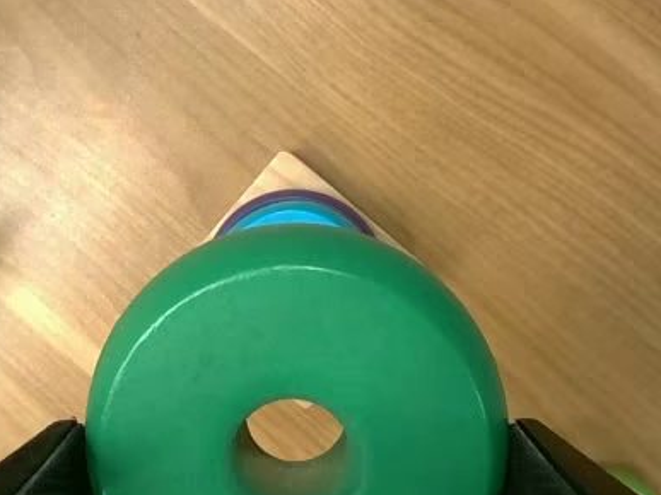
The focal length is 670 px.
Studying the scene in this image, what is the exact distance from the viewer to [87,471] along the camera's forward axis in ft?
0.301

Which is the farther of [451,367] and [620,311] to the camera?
[620,311]

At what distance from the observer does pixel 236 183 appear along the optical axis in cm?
31.3

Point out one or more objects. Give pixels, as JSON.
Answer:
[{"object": "light green ring", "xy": [636, 483]}]

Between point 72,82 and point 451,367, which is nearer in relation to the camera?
point 451,367

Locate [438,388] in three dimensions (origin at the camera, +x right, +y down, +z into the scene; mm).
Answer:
(13, 18, 85)

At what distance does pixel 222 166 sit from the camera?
0.312 meters

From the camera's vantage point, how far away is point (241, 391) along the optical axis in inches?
3.32

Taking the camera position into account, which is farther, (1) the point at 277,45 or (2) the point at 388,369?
(1) the point at 277,45

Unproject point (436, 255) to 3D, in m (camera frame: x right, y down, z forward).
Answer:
(0.050, 0.003, 0.319)

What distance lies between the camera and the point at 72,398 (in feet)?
1.026

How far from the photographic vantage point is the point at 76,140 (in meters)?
0.308

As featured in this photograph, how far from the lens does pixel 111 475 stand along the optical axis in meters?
0.086

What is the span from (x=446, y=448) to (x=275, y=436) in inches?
9.62

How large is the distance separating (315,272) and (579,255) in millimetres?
268

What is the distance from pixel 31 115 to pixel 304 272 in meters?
0.273

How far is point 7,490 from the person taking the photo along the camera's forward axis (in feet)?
0.234

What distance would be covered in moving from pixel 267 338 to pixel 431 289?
22 mm
